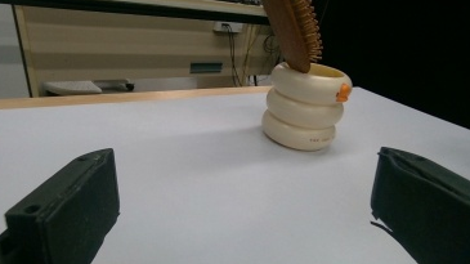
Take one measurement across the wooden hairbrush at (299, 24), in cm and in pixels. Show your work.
Actual size ≈ 4.5 cm
Opposite edges: (275, 33), (315, 20)
Apparent size = √((315 − 275)² + (33 − 20)²) = 42 px
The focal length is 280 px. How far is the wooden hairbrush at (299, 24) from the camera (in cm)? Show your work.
Depth = focal length × actual size / apparent size = 280 × 4.5 / 42 = 30.0 cm
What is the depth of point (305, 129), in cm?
35.5
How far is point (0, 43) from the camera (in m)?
1.129
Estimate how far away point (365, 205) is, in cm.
28.3
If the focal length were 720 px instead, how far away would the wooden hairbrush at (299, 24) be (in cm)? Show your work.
Depth = focal length × actual size / apparent size = 720 × 4.5 / 42 = 77.1 cm
